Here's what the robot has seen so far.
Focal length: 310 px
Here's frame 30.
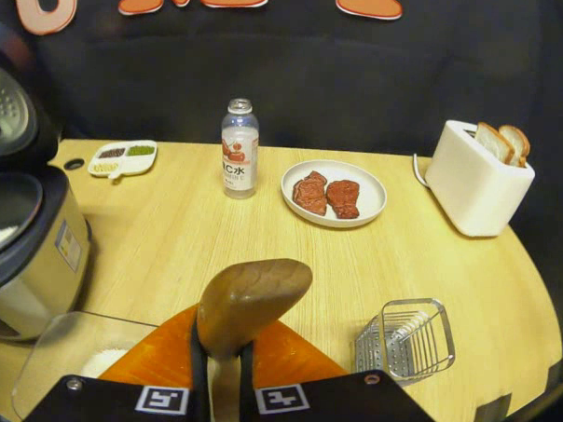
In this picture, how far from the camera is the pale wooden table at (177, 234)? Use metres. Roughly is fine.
0.46 metres
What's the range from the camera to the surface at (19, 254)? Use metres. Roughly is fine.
0.19 metres
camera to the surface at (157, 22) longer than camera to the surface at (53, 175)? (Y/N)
Y
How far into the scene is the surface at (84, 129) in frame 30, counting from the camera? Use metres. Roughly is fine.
0.72 metres
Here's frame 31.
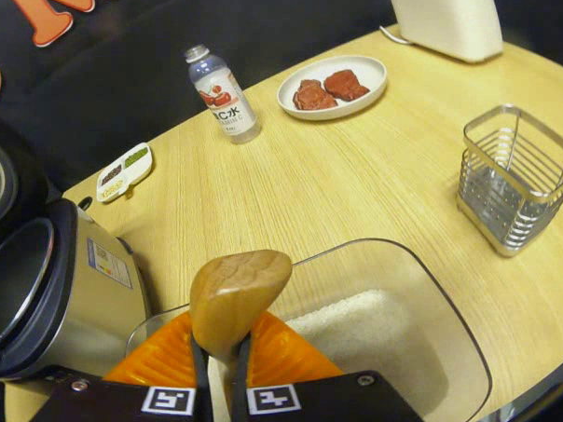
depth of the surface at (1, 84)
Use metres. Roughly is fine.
0.44 metres
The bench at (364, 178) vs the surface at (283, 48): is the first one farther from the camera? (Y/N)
N
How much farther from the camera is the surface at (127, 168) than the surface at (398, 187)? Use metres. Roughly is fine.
0.30 metres
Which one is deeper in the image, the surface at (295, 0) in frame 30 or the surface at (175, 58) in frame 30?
The surface at (175, 58) in frame 30
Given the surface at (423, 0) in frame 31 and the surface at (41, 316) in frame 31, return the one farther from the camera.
The surface at (423, 0) in frame 31
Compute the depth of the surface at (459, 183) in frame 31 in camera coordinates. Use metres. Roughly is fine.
0.25 metres
